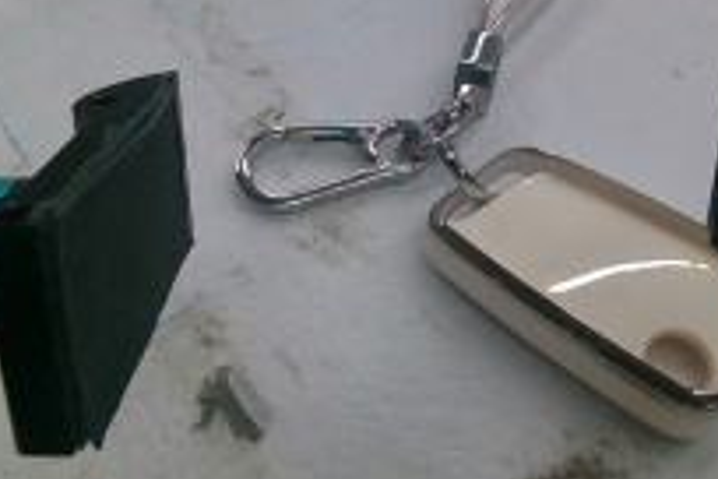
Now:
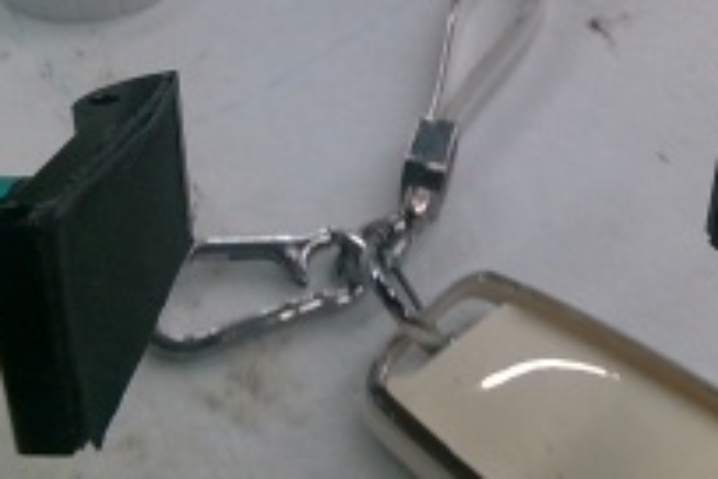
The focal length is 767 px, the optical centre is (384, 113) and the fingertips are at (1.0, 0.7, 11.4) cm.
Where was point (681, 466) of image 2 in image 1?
[681, 286]
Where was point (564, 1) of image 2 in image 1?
out of view
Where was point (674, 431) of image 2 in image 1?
[675, 262]
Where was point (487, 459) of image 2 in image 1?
[529, 275]
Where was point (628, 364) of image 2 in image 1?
[637, 213]
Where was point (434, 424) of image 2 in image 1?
[486, 249]
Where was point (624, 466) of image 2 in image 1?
[635, 285]
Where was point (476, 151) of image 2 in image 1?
[518, 63]
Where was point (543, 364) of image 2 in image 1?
[570, 213]
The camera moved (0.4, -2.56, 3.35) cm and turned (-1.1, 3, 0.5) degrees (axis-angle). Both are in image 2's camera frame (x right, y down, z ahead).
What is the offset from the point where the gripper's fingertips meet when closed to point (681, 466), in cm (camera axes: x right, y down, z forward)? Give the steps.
Same point in image 1: (681, 286)
Lens distortion: small
With the camera's turn undone = (681, 286) rotated by (1.1, -3, -0.5) degrees = (636, 265)
Shift in y = 265 − 466 = -201 px
Pixels from centre = 265 − 113 = 152 px
Depth = (focal length × move down − pixels from centre × move ahead) / shift = (767 × (-2.56) − 152 × 3.35) / (-201) = (-1963.52 − 509.2) / (-201) = -2472.72 / (-201) = 12.3 cm
Right of the camera = (x − centre x) × depth / focal length = (681 − 384) × 12.3 / 767 = 4.8 cm
Down from the camera = (y − centre y) × depth / focal length = (466 − 113) × 12.3 / 767 = 5.7 cm
From the fingertips = (right, down, depth) − fingertips = (4.8, 5.7, 12.3) − (1.0, 0.7, 11.4) = (3.8, 5.0, 0.9) cm
Between the fingers? no
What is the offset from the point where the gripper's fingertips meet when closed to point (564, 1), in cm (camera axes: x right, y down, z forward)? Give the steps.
Same point in image 1: out of view, so can't triangulate
Estimated depth ≈ 21.0 cm
Right of the camera = (x − centre x) × depth / focal length = (564 − 384) × 21.0 / 767 = 4.9 cm
Down from the camera = (y − centre y) × depth / focal length = (1 − 113) × 21.0 / 767 = -3.1 cm
From the fingertips = (right, down, depth) − fingertips = (4.9, -3.1, 21.0) − (1.0, 0.7, 11.4) = (3.9, -3.8, 9.6) cm
Between the fingers? no
